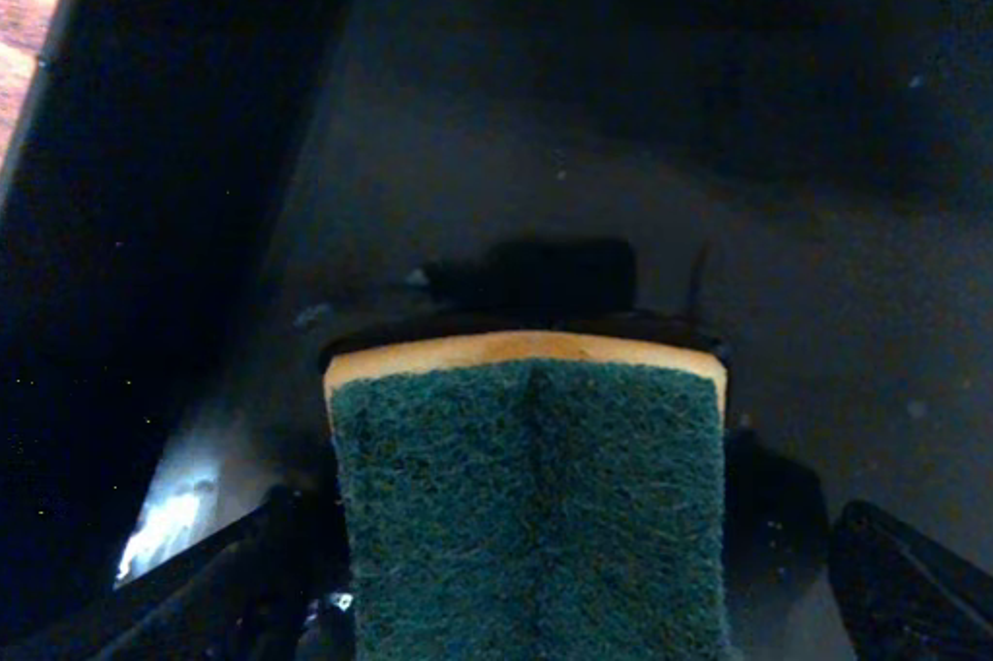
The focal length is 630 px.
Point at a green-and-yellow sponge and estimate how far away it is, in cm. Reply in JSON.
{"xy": [530, 497], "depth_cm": 8.3}
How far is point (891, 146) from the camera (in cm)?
10.7
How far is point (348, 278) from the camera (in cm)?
10.0
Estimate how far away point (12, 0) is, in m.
0.096
